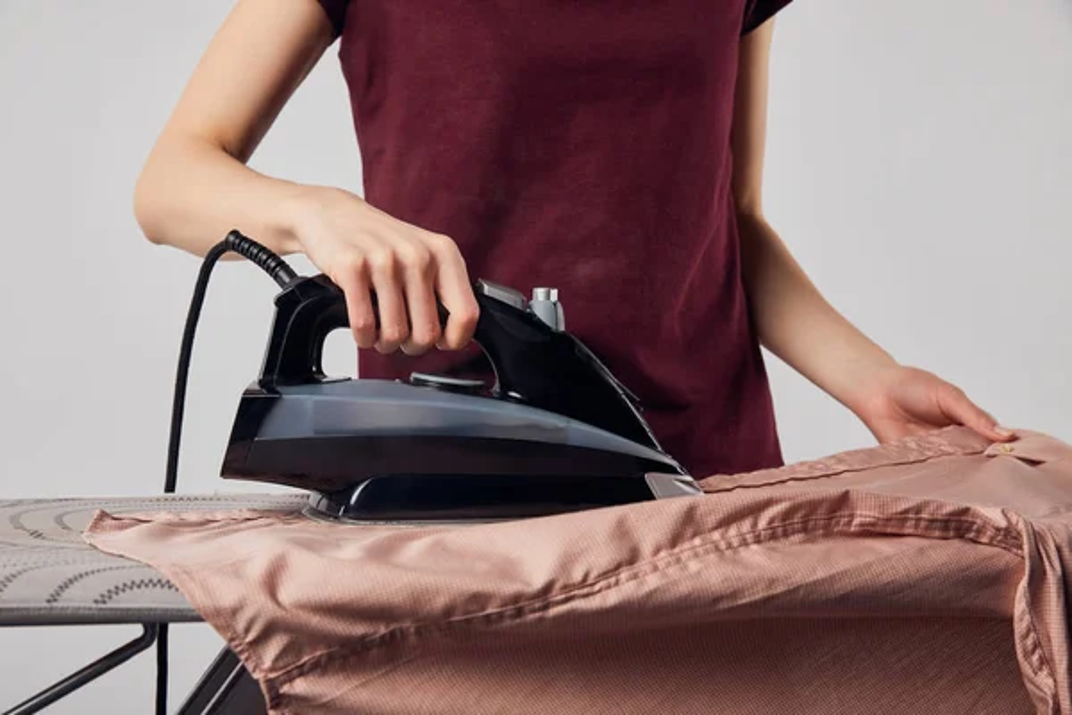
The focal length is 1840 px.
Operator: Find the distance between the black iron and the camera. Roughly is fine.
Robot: Roughly 1.1 m.
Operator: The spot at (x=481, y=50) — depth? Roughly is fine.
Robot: It's about 1.3 m away.
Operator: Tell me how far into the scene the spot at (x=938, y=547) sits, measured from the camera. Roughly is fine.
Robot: Depth: 0.9 m.
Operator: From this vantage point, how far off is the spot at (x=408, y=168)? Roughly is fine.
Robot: The depth is 1.3 m.
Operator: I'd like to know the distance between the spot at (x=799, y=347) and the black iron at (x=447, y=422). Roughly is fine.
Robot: Around 0.4 m.
